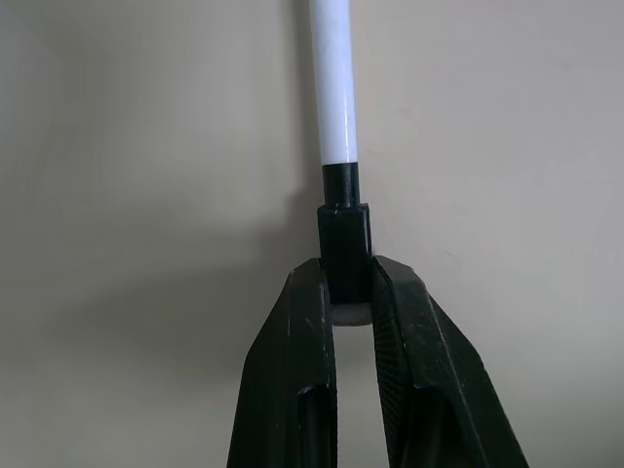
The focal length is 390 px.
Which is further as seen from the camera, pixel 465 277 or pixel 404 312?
pixel 465 277

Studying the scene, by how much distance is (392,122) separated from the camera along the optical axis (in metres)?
0.099

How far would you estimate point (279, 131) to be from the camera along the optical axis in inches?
3.94

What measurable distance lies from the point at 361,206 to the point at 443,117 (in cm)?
3.3

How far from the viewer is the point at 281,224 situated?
0.105 m

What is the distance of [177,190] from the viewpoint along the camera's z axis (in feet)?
0.339

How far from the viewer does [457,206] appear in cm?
10.3

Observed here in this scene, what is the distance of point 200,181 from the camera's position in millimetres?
102

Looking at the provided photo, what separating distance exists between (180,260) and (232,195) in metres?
0.024

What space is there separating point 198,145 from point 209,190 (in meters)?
0.012

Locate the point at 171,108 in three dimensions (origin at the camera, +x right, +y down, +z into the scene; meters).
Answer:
(-0.036, -0.033, 0.098)

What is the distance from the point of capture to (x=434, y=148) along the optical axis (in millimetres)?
100

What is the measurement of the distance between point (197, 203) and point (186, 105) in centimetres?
2.5

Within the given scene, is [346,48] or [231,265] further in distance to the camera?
[231,265]

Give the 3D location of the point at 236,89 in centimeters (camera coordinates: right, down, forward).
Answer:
(-1.9, -3.7, 9.7)

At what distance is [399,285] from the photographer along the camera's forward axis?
0.254 feet

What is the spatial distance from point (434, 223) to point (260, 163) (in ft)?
0.162

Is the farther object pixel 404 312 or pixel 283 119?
pixel 283 119

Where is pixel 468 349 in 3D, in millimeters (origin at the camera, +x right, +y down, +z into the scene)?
(27, 20, 66)

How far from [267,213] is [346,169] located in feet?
0.090

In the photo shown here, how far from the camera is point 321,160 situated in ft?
0.301
